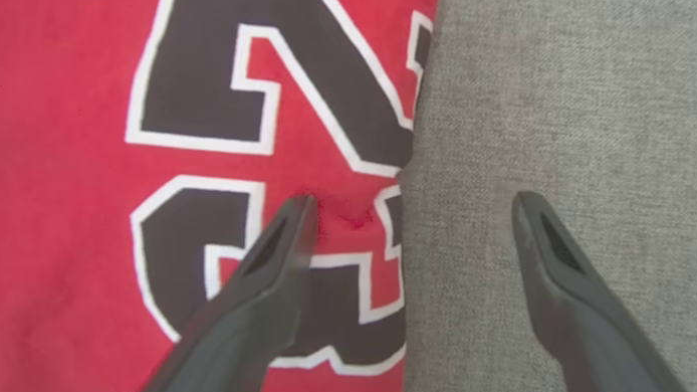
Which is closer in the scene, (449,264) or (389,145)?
(389,145)

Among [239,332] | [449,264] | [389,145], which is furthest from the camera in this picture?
[449,264]

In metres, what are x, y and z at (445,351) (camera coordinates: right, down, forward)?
(0.026, 0.041, 0.130)

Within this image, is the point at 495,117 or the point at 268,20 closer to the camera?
the point at 268,20

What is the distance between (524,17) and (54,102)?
0.389 ft

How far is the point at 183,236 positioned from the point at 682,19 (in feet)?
0.464

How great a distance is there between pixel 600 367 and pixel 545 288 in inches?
0.71

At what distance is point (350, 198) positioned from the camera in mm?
111

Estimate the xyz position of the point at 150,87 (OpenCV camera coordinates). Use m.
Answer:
(-0.042, -0.023, 0.115)

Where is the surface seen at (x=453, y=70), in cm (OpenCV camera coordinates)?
(2.9, -3.5, 13.7)

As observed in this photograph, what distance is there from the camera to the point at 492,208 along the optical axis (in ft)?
0.428

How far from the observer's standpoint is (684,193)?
0.120m

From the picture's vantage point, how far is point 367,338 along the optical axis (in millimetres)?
114

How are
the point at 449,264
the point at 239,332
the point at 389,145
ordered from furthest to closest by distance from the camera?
the point at 449,264
the point at 389,145
the point at 239,332

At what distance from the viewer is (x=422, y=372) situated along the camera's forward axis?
131mm

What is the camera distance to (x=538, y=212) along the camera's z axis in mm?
98

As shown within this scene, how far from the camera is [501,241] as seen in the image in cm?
12.9

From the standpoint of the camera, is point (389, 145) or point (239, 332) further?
point (389, 145)

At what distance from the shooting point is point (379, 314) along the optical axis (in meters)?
0.115

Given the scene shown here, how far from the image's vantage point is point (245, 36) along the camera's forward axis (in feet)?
0.369

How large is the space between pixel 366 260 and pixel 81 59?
0.252ft

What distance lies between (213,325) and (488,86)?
0.315 feet

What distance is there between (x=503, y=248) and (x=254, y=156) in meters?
0.068
